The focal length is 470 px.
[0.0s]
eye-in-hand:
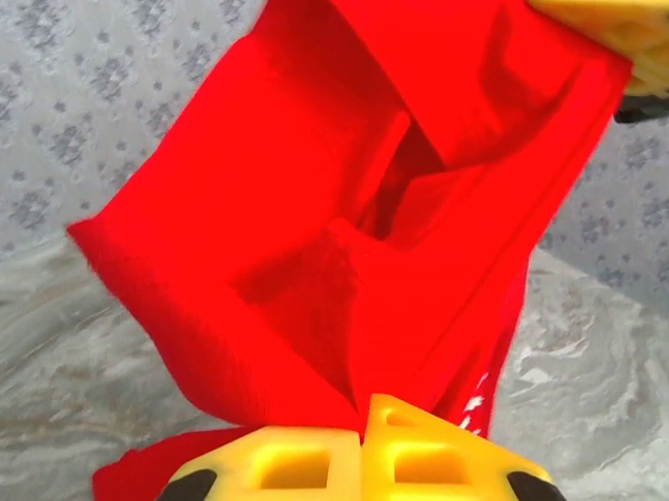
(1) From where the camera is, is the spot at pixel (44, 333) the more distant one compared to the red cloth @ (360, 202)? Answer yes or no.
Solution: Yes.
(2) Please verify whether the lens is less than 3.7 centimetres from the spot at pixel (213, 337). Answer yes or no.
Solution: No.
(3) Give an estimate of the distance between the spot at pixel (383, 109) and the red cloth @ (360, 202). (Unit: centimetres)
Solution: I get 2.6 centimetres.
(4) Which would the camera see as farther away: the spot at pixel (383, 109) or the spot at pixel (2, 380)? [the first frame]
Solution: My answer is the spot at pixel (2, 380).
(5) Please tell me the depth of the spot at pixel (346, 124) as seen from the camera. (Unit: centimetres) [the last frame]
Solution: 12.6 centimetres, roughly.
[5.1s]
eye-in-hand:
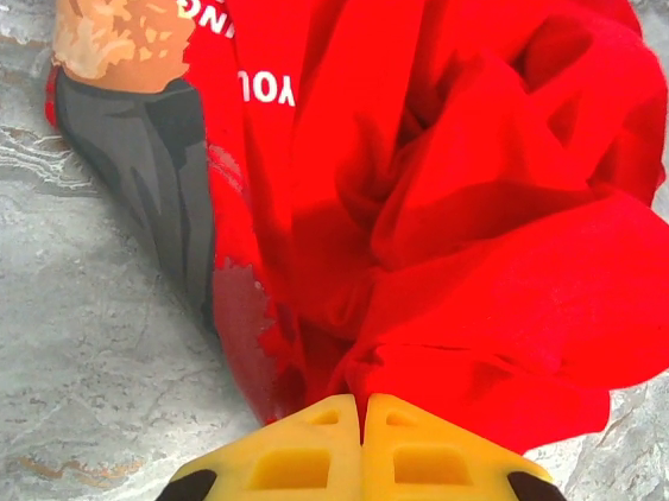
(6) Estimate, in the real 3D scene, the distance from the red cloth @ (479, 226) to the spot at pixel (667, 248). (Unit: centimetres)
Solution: I get 6.1 centimetres.
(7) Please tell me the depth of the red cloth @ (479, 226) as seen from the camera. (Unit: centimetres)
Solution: Roughly 15.6 centimetres from the viewpoint.
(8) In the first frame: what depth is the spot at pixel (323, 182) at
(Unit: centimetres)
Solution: That's 12.5 centimetres.
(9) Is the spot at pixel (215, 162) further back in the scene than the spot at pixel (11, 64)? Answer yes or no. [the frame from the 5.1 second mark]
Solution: No.
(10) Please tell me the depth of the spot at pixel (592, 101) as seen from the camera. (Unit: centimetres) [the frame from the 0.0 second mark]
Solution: Roughly 11.8 centimetres.
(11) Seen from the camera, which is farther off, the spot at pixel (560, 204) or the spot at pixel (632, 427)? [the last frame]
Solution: The more distant is the spot at pixel (632, 427).
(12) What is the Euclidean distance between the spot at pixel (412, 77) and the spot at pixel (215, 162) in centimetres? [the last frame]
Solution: It comes to 8.5 centimetres.
